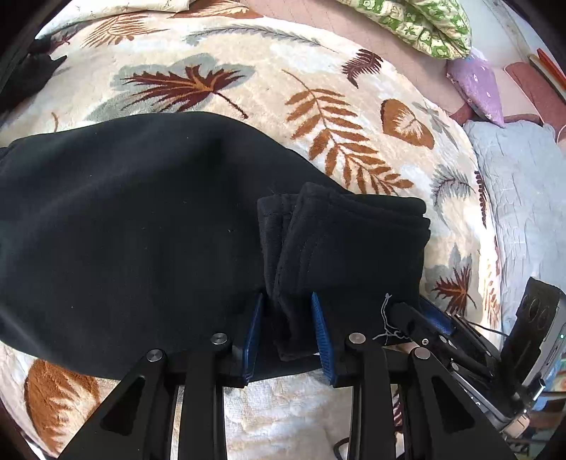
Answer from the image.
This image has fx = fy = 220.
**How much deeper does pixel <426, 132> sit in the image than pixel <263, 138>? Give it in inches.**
6.1 inches

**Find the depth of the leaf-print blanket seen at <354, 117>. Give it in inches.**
8.9 inches

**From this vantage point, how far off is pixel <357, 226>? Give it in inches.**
5.3 inches

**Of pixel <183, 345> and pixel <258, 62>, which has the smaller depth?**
Pixel <183, 345>

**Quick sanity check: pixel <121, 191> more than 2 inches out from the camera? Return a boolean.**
True

